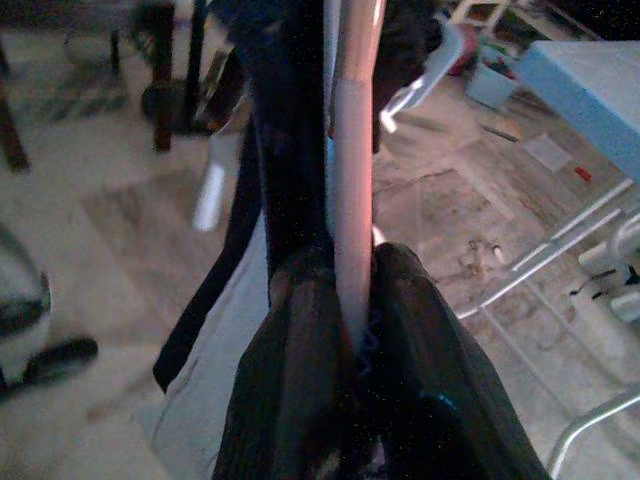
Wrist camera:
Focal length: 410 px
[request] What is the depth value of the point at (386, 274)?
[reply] Approx. 73 mm
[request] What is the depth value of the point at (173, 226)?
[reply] Approx. 1026 mm
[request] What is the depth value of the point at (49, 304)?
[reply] Approx. 581 mm
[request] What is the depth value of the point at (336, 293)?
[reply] Approx. 68 mm
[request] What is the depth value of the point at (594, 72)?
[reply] Approx. 551 mm
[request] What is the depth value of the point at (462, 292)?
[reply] Approx. 1197 mm
